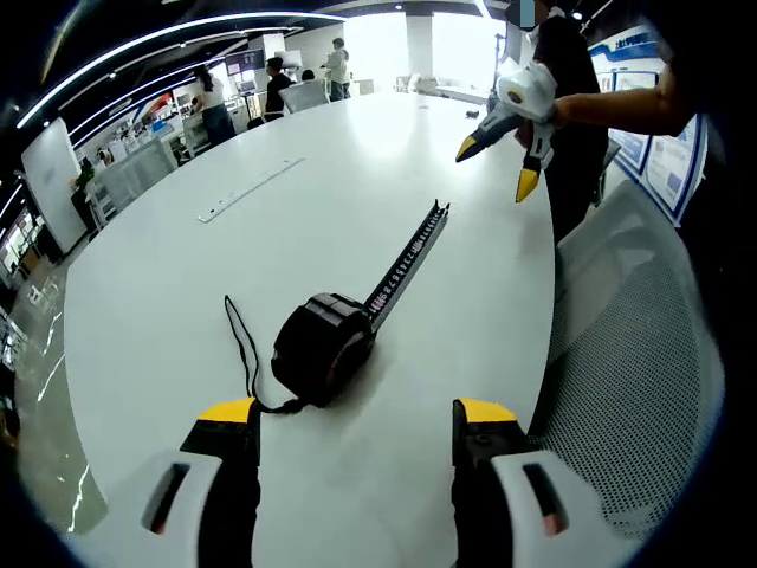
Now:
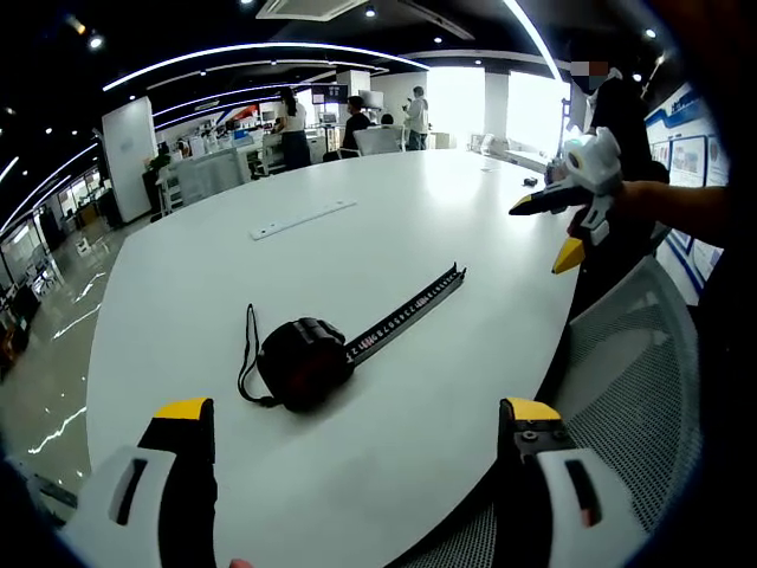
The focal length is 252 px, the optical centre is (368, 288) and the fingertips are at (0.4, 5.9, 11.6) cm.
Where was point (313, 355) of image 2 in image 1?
[345, 337]
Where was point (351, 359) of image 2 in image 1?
[372, 328]
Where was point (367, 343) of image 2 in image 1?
[378, 305]
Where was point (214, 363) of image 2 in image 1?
[209, 374]
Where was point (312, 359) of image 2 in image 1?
[344, 341]
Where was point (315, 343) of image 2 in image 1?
[343, 323]
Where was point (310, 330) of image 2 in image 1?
[331, 309]
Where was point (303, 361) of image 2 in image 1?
[336, 346]
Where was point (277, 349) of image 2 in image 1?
[295, 343]
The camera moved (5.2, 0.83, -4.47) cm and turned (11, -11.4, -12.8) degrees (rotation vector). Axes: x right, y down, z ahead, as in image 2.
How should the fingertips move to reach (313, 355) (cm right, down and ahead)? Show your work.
Match in image 1: (345, 337)
Lens distortion: small
With the camera's turn undone = (345, 337) rotated by (-11, 11.4, 12.8) degrees = (379, 388)
Shift in x = 379 - 313 = 66 px
Pixels from centre = 379 - 368 = 11 px
Depth = (focal length * move right - pixels from centre * move ahead) / shift = (252 * 5.2 - 11 * (-4.47)) / 66 = (1310.4 - (-49.17)) / 66 = 1359.57 / 66 = 20.6 cm
Right of the camera: about -4.6 cm
Down from the camera: about 5.7 cm
Offset = (right, down, depth) - fingertips = (-4.6, 5.7, 20.6) - (0.4, 5.9, 11.6) = (-5.0, -0.2, 9.0) cm
Would the fingertips close on that exact spot? no
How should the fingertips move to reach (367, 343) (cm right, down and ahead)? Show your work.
Match in image 1: (378, 305)
Lens distortion: small
With the camera's turn undone = (378, 305) rotated by (-11, 11.4, 12.8) degrees = (420, 364)
Shift in x = 420 - 367 = 53 px
Pixels from centre = 420 - 368 = 52 px
Depth = (focal length * move right - pixels from centre * move ahead) / shift = (252 * 5.2 - 52 * (-4.47)) / 53 = (1310.4 - (-232.44)) / 53 = 1542.84 / 53 = 29.1 cm
Right of the camera = (x - centre x) * depth / focal length = (367 - 368) * 29.1 / 252 = -0.1 cm
Down from the camera = (y - centre y) * depth / focal length = (343 - 288) * 29.1 / 252 = 6.4 cm
Offset = (right, down, depth) - fingertips = (-0.1, 6.4, 29.1) - (0.4, 5.9, 11.6) = (-0.5, 0.5, 17.5) cm
Would the fingertips close on that exact spot? no
